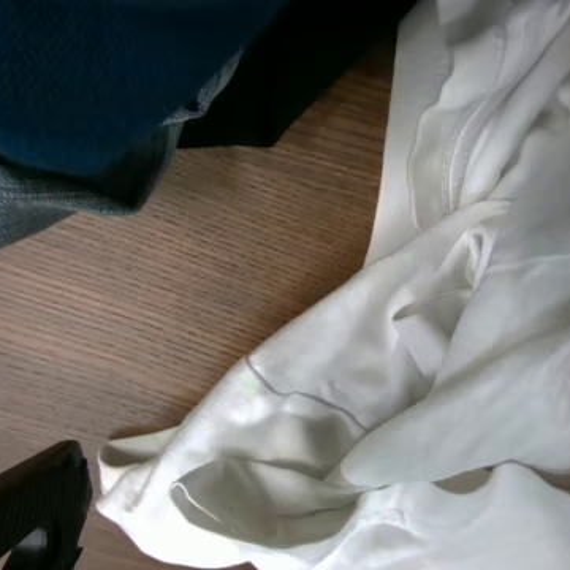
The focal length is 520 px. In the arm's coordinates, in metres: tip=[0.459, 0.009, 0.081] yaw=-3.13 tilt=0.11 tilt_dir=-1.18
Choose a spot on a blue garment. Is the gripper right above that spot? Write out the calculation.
Blue garment: pixel (53, 78)
Spot straight below the gripper: (348, 312)
Offset right in the picture ≈ -0.045 m
Offset up in the picture ≈ 0.067 m
Picture right, in the arm's axes = (cos(yaw), sin(yaw)) = (cos(-3.13), sin(-3.13)) = (-1.000, -0.012)
Picture up, in the arm's axes = (-sin(yaw), cos(yaw)) = (0.012, -1.000)
Move = offset right · picture right + offset up · picture up = -0.045 · (-1.000, -0.012) + 0.067 · (0.012, -1.000) = (0.046, -0.066) m
New position = tip + move = (0.459, 0.009) + (0.046, -0.066) = (0.505, -0.057) m
Length of the move = √(0.046² + (-0.066)²) = 0.080 m
Lined up (within 0.02 m)? 0.080 ≥ 0.02, so no
